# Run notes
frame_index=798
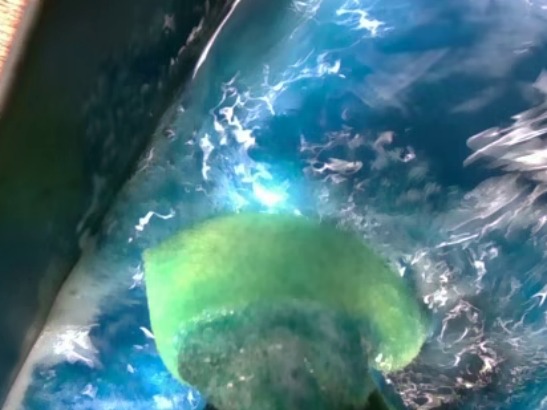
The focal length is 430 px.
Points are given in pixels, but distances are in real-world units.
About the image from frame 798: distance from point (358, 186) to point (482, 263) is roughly three centimetres
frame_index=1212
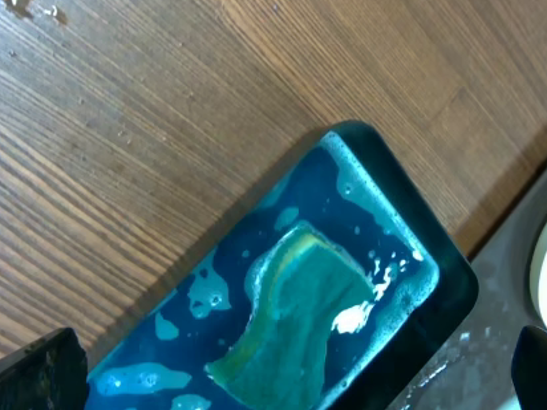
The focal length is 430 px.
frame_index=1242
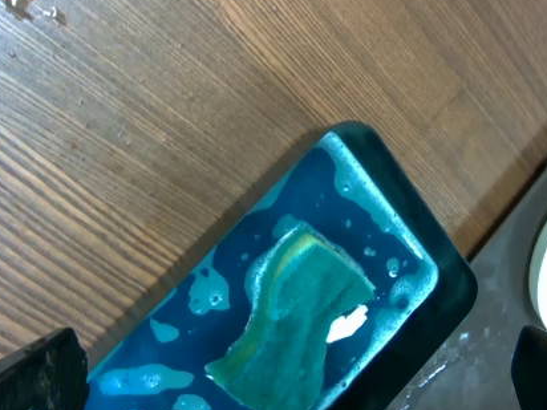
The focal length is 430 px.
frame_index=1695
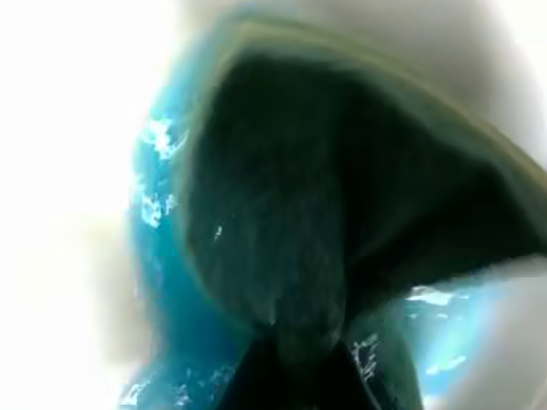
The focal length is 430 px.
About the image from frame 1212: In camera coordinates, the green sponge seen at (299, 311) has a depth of twenty-seven centimetres.
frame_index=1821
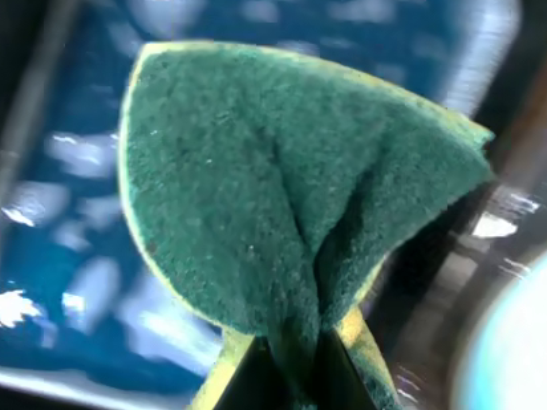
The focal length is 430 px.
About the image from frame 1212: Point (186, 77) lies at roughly twenty-five centimetres from the camera.
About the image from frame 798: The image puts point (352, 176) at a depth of eight centimetres.
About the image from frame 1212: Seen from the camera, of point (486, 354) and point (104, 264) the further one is point (486, 354).
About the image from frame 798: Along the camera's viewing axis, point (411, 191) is eight centimetres out.
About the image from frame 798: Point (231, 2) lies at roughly seven centimetres from the camera.
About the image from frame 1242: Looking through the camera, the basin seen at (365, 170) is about thirty centimetres away.
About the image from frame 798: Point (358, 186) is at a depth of nine centimetres.
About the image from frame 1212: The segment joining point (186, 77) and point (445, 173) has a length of twenty centimetres.
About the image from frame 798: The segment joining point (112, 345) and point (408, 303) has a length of seven centimetres.
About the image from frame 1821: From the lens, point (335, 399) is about seven centimetres away.
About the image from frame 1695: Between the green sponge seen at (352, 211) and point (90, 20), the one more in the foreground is point (90, 20).
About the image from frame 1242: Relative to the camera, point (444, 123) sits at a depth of thirty-one centimetres.
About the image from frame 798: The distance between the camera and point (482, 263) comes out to nine centimetres.
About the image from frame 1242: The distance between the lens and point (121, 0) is twenty-three centimetres.
